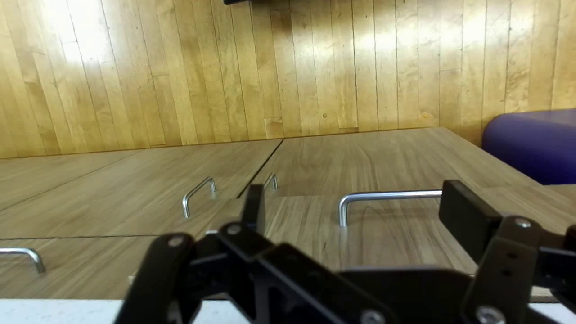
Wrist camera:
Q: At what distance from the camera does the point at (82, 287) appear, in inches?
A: Estimated at 12.7 inches.
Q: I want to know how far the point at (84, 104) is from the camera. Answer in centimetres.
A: 111.6 centimetres, roughly.
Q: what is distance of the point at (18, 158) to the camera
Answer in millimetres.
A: The point at (18, 158) sits about 1121 millimetres away.
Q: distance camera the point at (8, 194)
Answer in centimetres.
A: 68.7 centimetres or so.
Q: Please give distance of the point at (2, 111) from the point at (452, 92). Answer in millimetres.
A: 1494 millimetres or so.
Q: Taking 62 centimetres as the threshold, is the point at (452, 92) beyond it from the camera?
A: Yes
